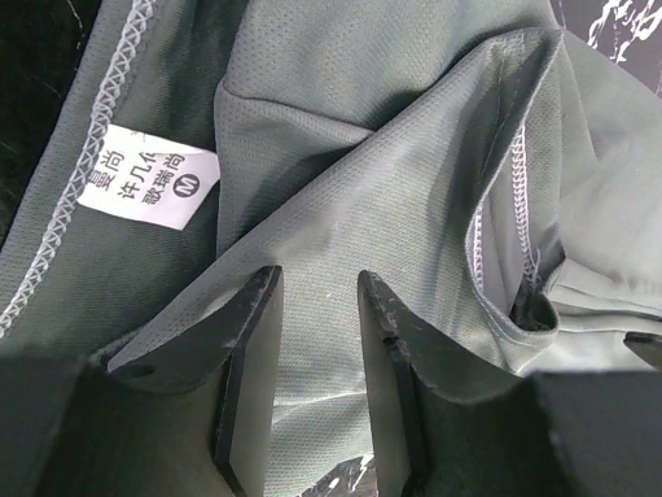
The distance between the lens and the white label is 4.9 in.
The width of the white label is 1.1 in.
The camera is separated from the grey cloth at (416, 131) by 5.9 in.
